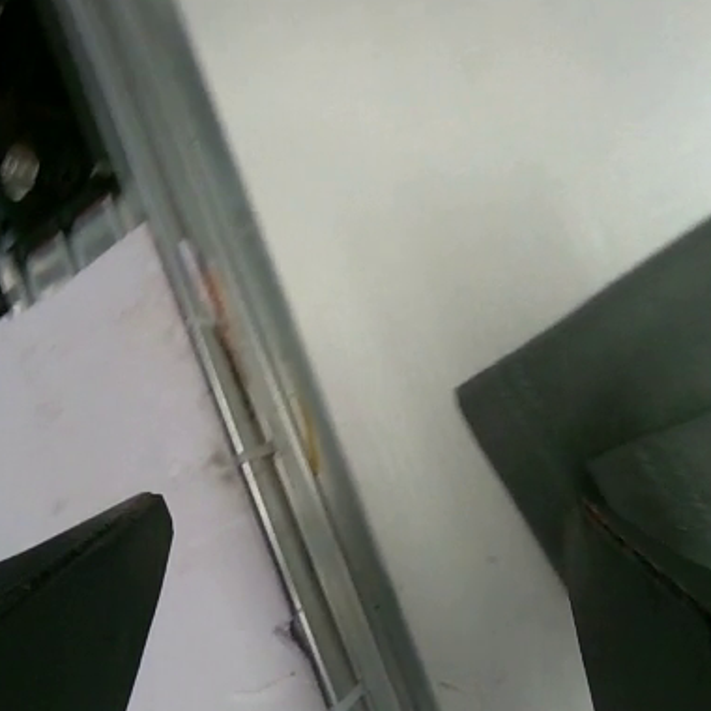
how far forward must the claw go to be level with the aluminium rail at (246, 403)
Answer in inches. The aluminium rail at (246, 403): 3.7in.
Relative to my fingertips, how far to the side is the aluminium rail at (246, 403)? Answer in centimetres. Roughly 4.8cm left.
